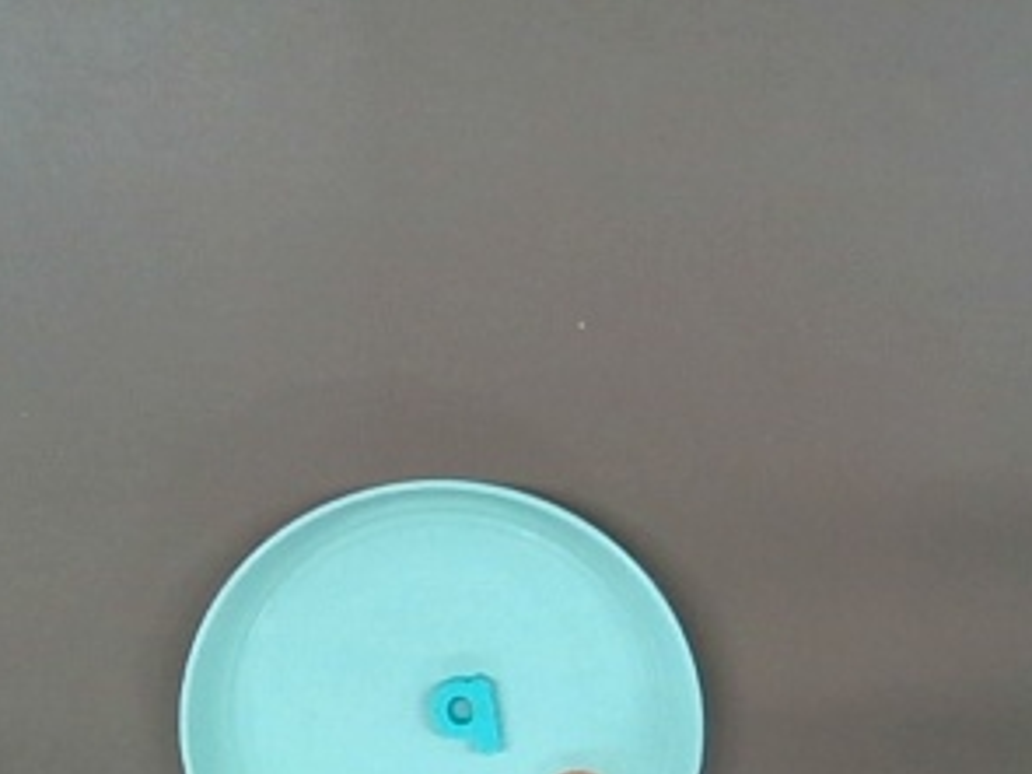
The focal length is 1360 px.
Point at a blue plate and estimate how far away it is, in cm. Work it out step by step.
Position in the image: (334, 740)
Edge pixels: (180, 724), (701, 724)
Size in the image = 701 - 180 = 521 px
Actual size ≈ 19.8 cm
Distance = focal length × actual size / size in the image = 1360 × 19.8 / 521 = 51.7 cm
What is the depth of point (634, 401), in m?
0.505
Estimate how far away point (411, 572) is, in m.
0.517
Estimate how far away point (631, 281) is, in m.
0.495
